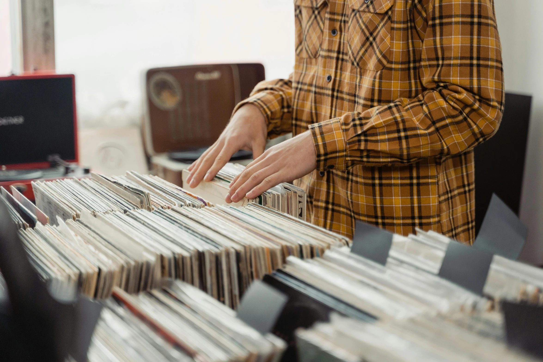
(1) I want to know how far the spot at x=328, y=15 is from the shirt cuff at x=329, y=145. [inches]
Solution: 15.6 inches
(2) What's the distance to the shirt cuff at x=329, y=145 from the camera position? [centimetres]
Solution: 173.9 centimetres
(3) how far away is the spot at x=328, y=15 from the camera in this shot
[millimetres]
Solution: 1944 millimetres
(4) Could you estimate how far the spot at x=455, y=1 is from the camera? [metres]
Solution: 1.710 metres
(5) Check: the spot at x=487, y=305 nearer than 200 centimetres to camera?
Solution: Yes
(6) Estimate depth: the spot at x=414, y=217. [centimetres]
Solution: 190.6 centimetres
